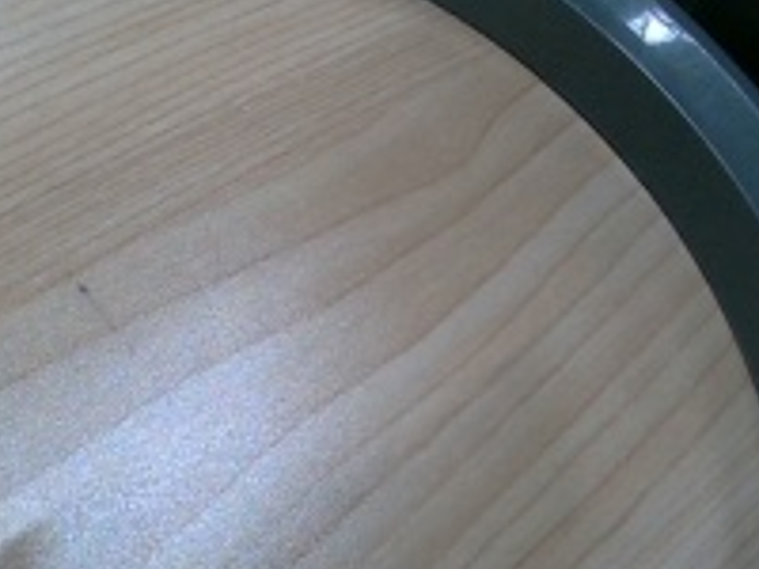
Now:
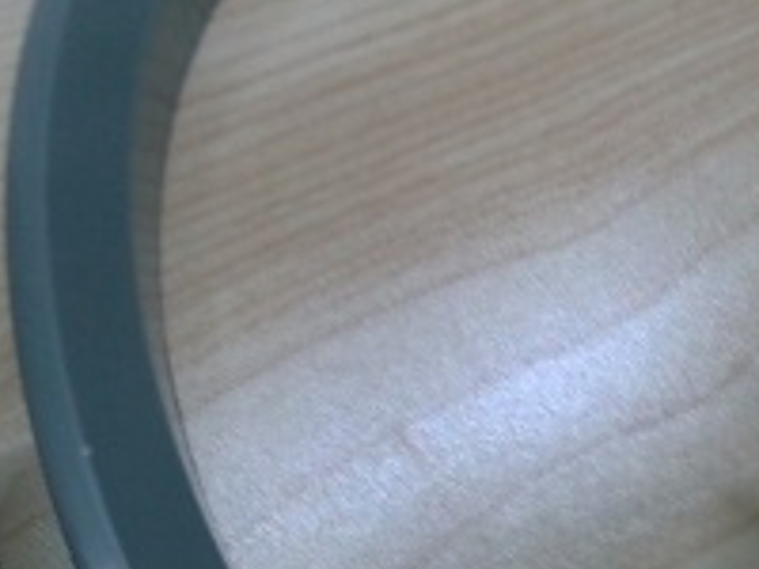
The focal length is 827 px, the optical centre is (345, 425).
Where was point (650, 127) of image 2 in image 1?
out of view
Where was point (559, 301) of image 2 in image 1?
out of view
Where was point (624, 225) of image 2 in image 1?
out of view
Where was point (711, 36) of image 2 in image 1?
out of view
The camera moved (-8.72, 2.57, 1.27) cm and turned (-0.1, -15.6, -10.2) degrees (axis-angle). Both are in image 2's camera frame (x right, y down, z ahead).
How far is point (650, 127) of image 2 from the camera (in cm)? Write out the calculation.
Match in image 1: out of view, so can't triangulate
Estimated depth ~ 11.9 cm
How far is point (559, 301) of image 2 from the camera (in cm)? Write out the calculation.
Match in image 1: out of view, so can't triangulate
Estimated depth ~ 10.9 cm
